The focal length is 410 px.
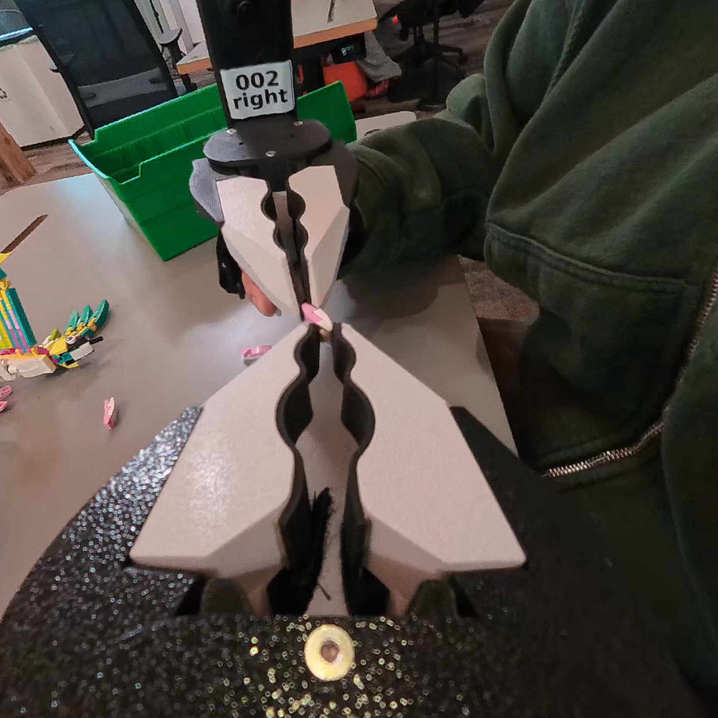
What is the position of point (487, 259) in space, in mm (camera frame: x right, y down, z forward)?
(89, -71, 304)

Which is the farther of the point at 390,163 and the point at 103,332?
the point at 103,332

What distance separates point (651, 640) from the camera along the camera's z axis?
0.193 feet

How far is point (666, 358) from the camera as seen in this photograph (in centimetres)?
21.0

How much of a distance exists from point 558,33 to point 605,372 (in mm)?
214

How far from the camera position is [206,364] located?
1.078 feet

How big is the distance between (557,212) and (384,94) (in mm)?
3313

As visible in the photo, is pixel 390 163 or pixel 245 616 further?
pixel 390 163

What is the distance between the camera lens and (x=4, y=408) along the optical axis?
0.320 m

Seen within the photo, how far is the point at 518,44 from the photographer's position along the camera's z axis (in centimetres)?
30.7

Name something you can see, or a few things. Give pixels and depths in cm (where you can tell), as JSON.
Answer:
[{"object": "small glossy pink-and-white brick", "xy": [316, 315]}, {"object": "smooth grey table", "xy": [60, 488], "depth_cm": 26.0}, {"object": "colourful plastic bird model", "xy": [17, 336], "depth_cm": 31.2}]

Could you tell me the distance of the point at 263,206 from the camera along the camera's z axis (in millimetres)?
196

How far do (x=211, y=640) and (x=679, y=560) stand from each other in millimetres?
242

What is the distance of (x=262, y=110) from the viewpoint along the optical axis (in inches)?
9.69

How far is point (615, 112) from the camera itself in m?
0.221

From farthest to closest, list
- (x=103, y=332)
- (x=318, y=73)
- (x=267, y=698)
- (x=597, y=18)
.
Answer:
(x=318, y=73) → (x=103, y=332) → (x=597, y=18) → (x=267, y=698)

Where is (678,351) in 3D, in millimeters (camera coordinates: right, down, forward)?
(145, -3, 203)

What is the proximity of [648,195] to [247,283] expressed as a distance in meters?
0.192
